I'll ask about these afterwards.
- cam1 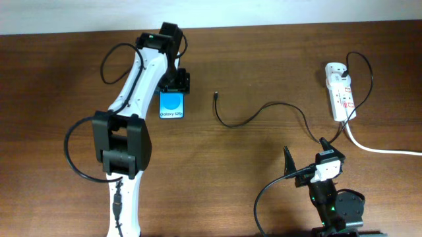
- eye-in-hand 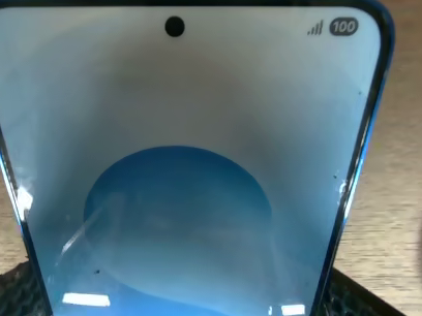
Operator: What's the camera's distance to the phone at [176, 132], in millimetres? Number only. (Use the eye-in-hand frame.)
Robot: 68
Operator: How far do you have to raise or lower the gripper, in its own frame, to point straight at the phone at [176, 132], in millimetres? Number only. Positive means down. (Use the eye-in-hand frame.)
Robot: -48
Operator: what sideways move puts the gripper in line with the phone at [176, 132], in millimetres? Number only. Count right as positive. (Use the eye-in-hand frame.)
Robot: -1
